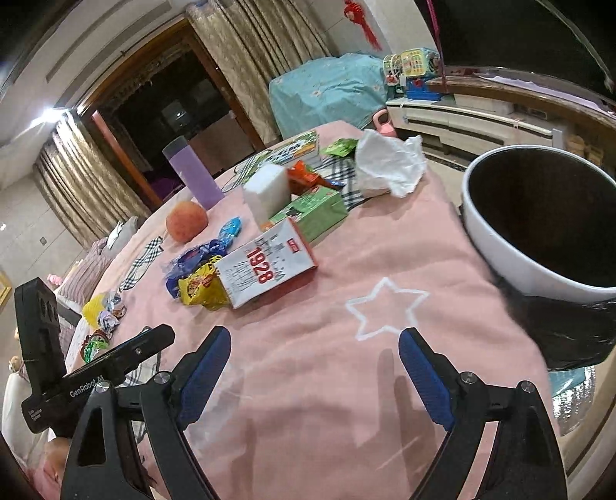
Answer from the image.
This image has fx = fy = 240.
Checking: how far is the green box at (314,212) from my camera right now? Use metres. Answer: 0.235 metres
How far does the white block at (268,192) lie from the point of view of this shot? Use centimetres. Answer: 24.0 centimetres
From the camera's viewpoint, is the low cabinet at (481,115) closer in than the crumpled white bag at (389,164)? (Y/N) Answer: N
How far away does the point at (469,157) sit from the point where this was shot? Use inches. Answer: 37.5 inches
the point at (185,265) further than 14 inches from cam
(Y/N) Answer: N
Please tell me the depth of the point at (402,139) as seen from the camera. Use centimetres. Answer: 143.6 centimetres
